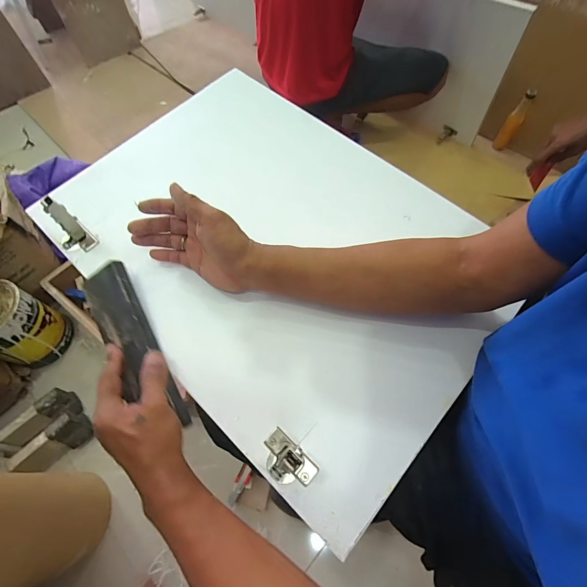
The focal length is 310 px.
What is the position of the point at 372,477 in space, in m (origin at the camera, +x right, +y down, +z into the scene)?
(0.083, 0.193, 0.320)

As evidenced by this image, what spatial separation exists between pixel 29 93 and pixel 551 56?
2.081 metres

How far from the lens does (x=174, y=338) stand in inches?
14.72

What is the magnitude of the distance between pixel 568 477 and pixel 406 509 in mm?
192

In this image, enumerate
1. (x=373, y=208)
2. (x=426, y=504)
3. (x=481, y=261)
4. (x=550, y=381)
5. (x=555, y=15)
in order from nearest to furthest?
(x=550, y=381)
(x=481, y=261)
(x=426, y=504)
(x=373, y=208)
(x=555, y=15)

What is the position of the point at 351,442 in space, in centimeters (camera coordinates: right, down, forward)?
(6.3, 16.2, 33.2)

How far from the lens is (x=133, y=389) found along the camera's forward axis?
1.187 feet

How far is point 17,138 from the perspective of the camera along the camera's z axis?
1.309m

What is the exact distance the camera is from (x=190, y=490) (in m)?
0.291

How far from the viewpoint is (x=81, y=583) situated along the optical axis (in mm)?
623

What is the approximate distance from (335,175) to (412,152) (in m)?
0.814

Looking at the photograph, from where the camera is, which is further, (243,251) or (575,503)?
(243,251)

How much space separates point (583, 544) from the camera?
0.185 meters

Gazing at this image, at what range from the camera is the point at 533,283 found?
28.3 cm

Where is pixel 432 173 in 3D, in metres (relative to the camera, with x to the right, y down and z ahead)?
(0.500, -0.432, 1.097)

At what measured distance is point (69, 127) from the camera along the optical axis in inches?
51.63

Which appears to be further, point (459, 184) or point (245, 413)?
point (459, 184)

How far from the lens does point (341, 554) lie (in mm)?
297

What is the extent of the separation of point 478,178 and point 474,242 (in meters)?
0.950

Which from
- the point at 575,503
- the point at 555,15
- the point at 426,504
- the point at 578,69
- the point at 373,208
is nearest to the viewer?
the point at 575,503

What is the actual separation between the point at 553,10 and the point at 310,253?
3.446 feet

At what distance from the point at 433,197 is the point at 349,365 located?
29.1 centimetres

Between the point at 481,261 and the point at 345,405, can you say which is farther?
the point at 345,405
